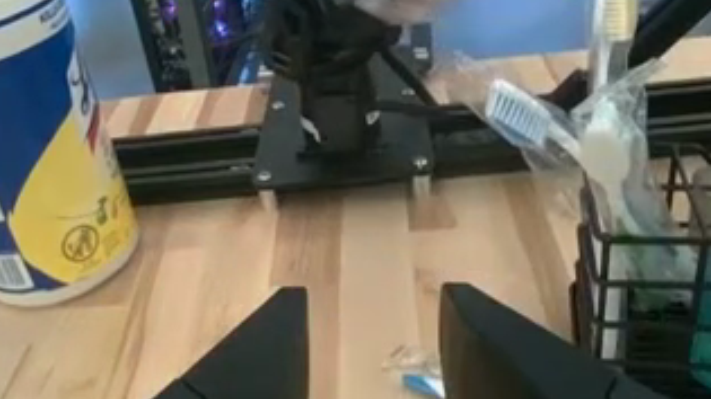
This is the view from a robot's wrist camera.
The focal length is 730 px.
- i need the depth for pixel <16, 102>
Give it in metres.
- Its depth is about 0.377 m.
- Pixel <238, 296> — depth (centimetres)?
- It's 44.1 cm away.
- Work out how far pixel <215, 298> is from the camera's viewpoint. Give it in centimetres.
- Maybe 44.1 cm.
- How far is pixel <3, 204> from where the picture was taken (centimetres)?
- It's 40.1 cm away.
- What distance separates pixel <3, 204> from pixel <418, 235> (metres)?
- Somewhere around 0.250 m.
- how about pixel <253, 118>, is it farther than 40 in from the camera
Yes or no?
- no
